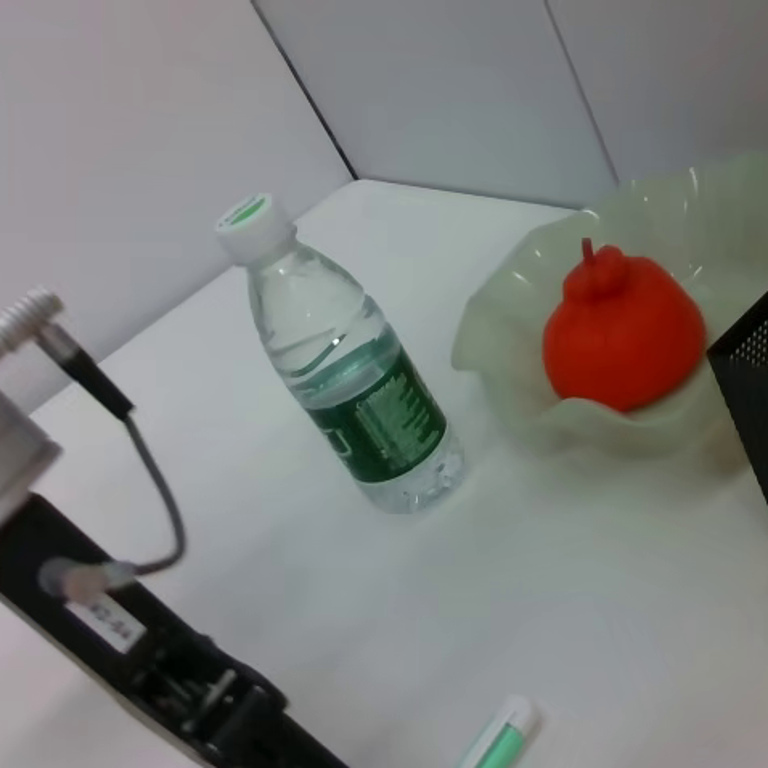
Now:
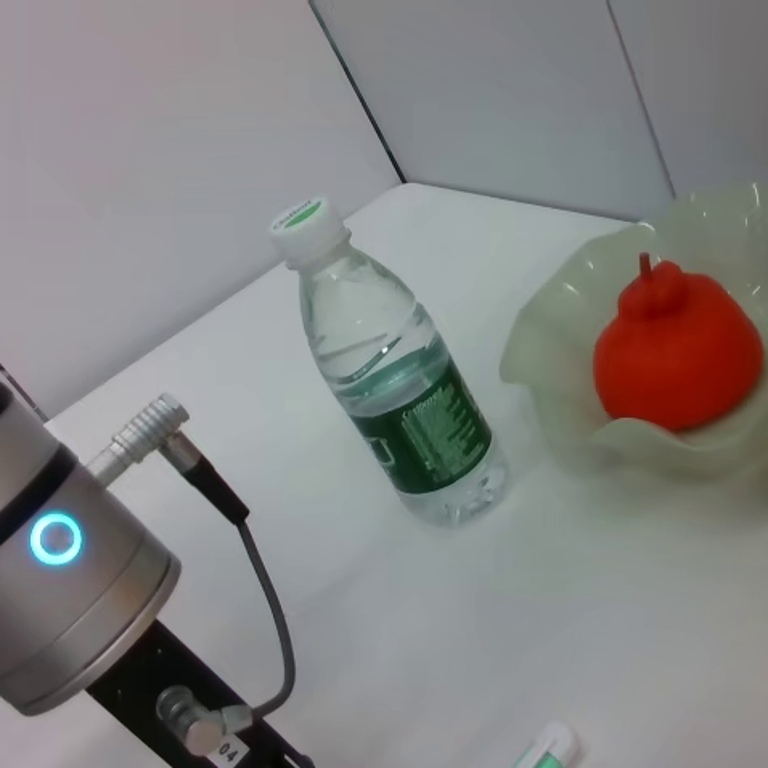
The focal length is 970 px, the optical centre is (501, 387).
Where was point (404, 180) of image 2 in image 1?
[355, 177]
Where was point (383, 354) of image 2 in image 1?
[334, 346]
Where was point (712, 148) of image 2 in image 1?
[651, 135]
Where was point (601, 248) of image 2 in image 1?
[547, 236]
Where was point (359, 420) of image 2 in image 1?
[314, 412]
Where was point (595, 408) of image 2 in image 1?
[545, 391]
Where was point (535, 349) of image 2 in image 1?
[485, 336]
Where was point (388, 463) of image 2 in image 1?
[345, 453]
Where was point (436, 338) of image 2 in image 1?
[386, 329]
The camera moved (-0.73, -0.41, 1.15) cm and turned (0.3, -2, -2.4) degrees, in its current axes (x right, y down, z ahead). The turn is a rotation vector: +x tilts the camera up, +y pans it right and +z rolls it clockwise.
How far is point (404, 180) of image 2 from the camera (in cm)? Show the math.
Match in image 1: (355, 177)
Lens distortion: small
Corrected for the turn = (355, 177) rotated by (-0.3, 2, 2.4) degrees = (398, 178)
Parallax in x = 398 - 404 = -6 px, too small to triangulate
Depth ~ 96.7 cm
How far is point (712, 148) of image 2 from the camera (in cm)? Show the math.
Match in image 1: (651, 135)
Lens distortion: small
Corrected for the turn = (651, 135) rotated by (-0.3, 2, 2.4) degrees = (696, 146)
Parallax in x = 696 - 712 = -16 px
Pixels from centre = 696 - 501 = 195 px
Depth = (focal length * move right - pixels from centre * move ahead) / parallax = (970 * (-0.73) - 195 * 1.15) / (-16) = (-708.1 - 224.25) / (-16) = -932.35 / (-16) = 58.3 cm
